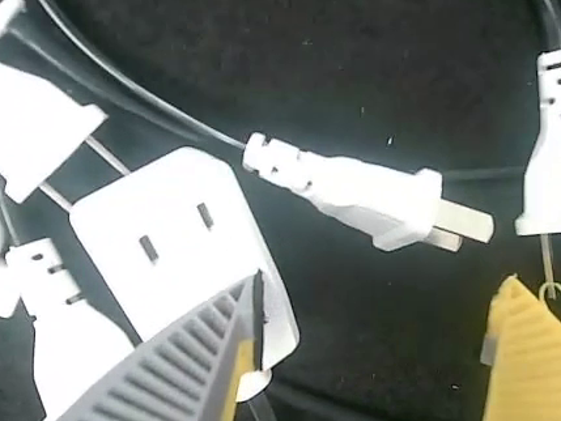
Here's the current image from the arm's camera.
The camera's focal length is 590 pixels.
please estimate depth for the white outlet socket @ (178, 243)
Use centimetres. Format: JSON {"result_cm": 13.7}
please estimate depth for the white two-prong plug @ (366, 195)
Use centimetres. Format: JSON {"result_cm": 13.3}
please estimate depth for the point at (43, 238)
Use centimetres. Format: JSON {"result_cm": 14.4}
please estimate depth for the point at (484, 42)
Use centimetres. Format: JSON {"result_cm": 13.2}
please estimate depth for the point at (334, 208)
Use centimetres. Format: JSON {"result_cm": 13.5}
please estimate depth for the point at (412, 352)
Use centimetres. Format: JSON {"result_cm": 15.3}
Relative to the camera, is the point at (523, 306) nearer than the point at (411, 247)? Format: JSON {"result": true}
